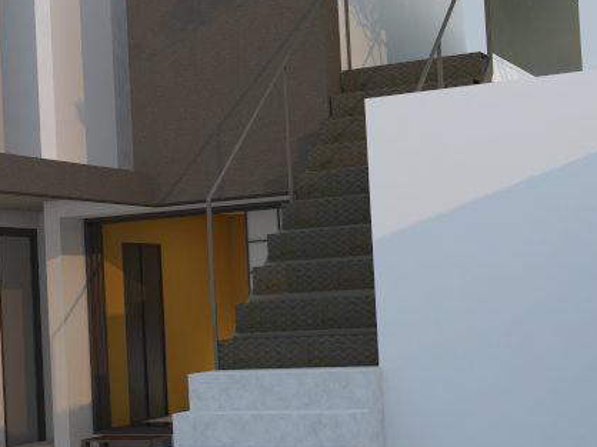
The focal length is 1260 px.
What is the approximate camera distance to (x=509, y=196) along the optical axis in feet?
22.2

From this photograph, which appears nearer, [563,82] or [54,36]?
[563,82]

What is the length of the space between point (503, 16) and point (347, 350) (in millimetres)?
3730

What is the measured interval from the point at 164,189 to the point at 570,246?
4.35 metres

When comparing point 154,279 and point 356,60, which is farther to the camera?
point 154,279

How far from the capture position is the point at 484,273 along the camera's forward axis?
6.81 m

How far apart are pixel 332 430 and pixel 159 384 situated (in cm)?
575

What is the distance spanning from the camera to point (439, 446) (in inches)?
271

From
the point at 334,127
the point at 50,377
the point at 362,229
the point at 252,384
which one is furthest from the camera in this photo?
the point at 50,377

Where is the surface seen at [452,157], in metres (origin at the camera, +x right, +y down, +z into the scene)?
(0.84, -0.36, 6.91)

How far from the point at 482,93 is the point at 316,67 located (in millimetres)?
2944

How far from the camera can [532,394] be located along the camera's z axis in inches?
263

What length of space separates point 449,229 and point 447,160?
1.23 ft

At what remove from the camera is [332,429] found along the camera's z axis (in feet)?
22.2

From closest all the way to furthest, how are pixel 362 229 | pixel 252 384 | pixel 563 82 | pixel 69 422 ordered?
pixel 563 82 < pixel 252 384 < pixel 362 229 < pixel 69 422

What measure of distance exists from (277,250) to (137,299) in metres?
3.97

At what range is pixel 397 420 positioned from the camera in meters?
6.98

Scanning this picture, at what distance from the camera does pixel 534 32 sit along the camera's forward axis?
10.8 meters

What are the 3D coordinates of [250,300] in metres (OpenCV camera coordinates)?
(-0.31, 0.50, 8.13)

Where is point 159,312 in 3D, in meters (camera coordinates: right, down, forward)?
(-1.37, 0.87, 12.39)

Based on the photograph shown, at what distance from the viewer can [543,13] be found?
438 inches

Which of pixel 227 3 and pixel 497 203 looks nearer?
pixel 497 203

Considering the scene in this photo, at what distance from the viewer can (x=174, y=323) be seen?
12.6 metres
